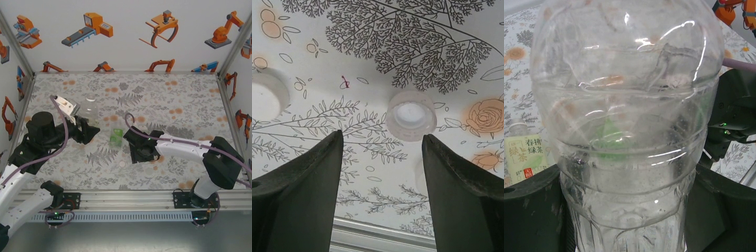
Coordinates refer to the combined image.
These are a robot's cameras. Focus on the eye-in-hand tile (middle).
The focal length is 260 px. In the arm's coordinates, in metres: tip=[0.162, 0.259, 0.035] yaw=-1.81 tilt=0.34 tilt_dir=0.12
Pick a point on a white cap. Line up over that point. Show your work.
White cap: at (263, 95)
Spot straight below the gripper: (385, 122)
Gap right in the image ≈ -0.075 m
Gap up in the image ≈ 0.016 m
Image right, in the arm's axes = (cos(yaw), sin(yaw)) = (cos(-1.81), sin(-1.81)) = (-0.237, -0.972)
Image up, in the arm's axes = (-sin(yaw), cos(yaw)) = (0.972, -0.237)
Move = gap right * image right + gap up * image up = -0.075 * (-0.237, -0.972) + 0.016 * (0.972, -0.237) = (0.033, 0.069) m
New position = tip + move = (0.162, 0.259) + (0.033, 0.069) = (0.195, 0.328) m
Length of the move = sqrt(0.033^2 + 0.069^2) = 0.076 m
Lined up before moving (within 0.02 m)? 0.076 >= 0.02, so no
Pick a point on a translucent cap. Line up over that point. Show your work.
Translucent cap: at (410, 115)
Spot straight below the gripper: (385, 122)
Gap right in the image ≈ 0.015 m
Gap up in the image ≈ 0.006 m
Image right, in the arm's axes = (cos(yaw), sin(yaw)) = (cos(-1.81), sin(-1.81)) = (-0.237, -0.972)
Image up, in the arm's axes = (-sin(yaw), cos(yaw)) = (0.972, -0.237)
Move = gap right * image right + gap up * image up = 0.015 * (-0.237, -0.972) + 0.006 * (0.972, -0.237) = (0.002, -0.016) m
New position = tip + move = (0.162, 0.259) + (0.002, -0.016) = (0.164, 0.243) m
Length of the move = sqrt(0.002^2 + (-0.016)^2) = 0.016 m
Lined up before moving (within 0.02 m)? 0.016 < 0.02, so yes
